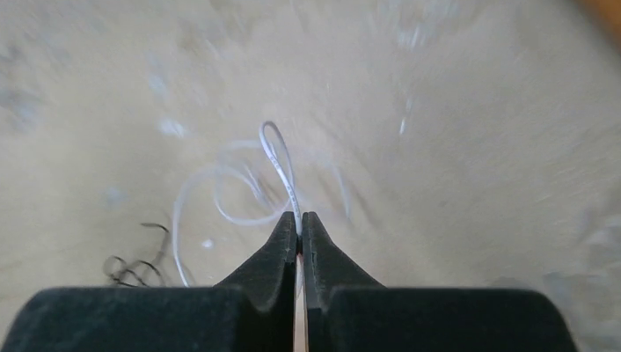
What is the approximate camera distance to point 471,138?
23.2cm

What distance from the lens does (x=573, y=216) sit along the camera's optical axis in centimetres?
21.8

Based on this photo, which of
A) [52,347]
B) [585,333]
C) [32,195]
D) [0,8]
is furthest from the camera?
[0,8]

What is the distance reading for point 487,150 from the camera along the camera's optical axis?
22.9 centimetres

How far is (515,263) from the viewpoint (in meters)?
0.222

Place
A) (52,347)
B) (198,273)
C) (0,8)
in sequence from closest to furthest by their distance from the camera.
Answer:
(52,347)
(198,273)
(0,8)

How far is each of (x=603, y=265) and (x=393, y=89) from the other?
0.155m

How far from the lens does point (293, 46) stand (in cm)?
25.9

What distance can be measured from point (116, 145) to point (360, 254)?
0.640 feet

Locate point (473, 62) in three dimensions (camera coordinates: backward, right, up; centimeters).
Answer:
(-23.5, 9.9, 6.9)

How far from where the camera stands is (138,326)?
32mm

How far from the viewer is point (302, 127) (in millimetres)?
254

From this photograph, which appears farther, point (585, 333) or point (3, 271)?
point (3, 271)

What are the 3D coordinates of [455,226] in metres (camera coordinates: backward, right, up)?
(-0.230, 0.087, -0.030)

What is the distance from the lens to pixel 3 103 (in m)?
0.308

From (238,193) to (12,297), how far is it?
0.679 ft

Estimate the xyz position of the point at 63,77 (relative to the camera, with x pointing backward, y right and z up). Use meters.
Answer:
(-0.297, -0.196, 0.078)

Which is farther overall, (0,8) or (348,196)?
(0,8)

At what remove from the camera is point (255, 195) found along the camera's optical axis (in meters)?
0.257

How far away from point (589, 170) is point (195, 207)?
24.5cm

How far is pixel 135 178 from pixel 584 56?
0.985ft

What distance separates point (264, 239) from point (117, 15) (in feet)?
0.679

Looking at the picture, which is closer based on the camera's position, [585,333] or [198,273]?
[585,333]
